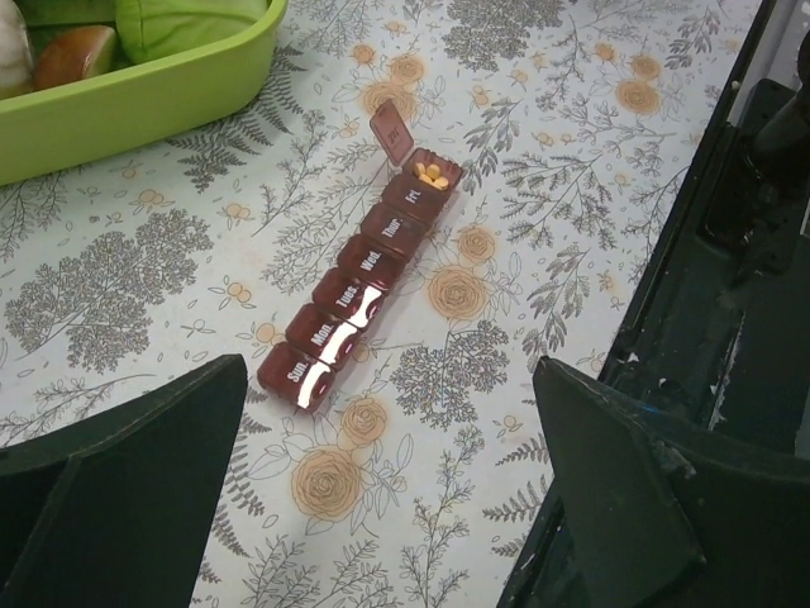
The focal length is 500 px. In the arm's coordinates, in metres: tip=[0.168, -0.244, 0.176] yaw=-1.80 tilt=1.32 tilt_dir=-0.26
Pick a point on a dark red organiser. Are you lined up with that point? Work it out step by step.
Dark red organiser: at (360, 285)
Where the gripper would land if lowered straight down: (360, 454)
Gap right in the picture ≈ -0.006 m
Gap up in the picture ≈ 0.096 m
Picture right, in the arm's axes = (cos(yaw), sin(yaw)) = (cos(-1.80), sin(-1.80)) = (-0.227, -0.974)
Picture up, in the arm's axes = (-sin(yaw), cos(yaw)) = (0.974, -0.227)
Move = gap right * picture right + gap up * picture up = -0.006 * (-0.227, -0.974) + 0.096 * (0.974, -0.227) = (0.095, -0.016) m
Target = tip + move = (0.168, -0.244) + (0.095, -0.016) = (0.263, -0.260) m
Length of the move = sqrt(0.095^2 + (-0.016)^2) = 0.096 m
Lined up (within 0.02 m)? 0.096 >= 0.02, so no
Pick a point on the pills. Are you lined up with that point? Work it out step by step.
Pills: at (433, 174)
Where the gripper would land if lowered straight down: (360, 454)
Gap right in the picture ≈ 0.043 m
Gap up in the picture ≈ 0.191 m
Picture right, in the arm's axes = (cos(yaw), sin(yaw)) = (cos(-1.80), sin(-1.80)) = (-0.227, -0.974)
Picture up, in the arm's axes = (-sin(yaw), cos(yaw)) = (0.974, -0.227)
Move = gap right * picture right + gap up * picture up = 0.043 * (-0.227, -0.974) + 0.191 * (0.974, -0.227) = (0.176, -0.085) m
Target = tip + move = (0.168, -0.244) + (0.176, -0.085) = (0.344, -0.329) m
Length of the move = sqrt(0.176^2 + (-0.085)^2) = 0.195 m
Lined up (within 0.02 m)? 0.195 >= 0.02, so no
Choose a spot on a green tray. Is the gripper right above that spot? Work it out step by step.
Green tray: at (152, 108)
Where the gripper would land if lowered straight down: (360, 454)
Gap right in the picture ≈ -0.144 m
Gap up in the picture ≈ 0.200 m
Picture right, in the arm's axes = (cos(yaw), sin(yaw)) = (cos(-1.80), sin(-1.80)) = (-0.227, -0.974)
Picture up, in the arm's axes = (-sin(yaw), cos(yaw)) = (0.974, -0.227)
Move = gap right * picture right + gap up * picture up = -0.144 * (-0.227, -0.974) + 0.200 * (0.974, -0.227) = (0.227, 0.095) m
Target = tip + move = (0.168, -0.244) + (0.227, 0.095) = (0.395, -0.149) m
Length of the move = sqrt(0.227^2 + 0.095^2) = 0.246 m
Lined up (within 0.02 m)? 0.246 >= 0.02, so no
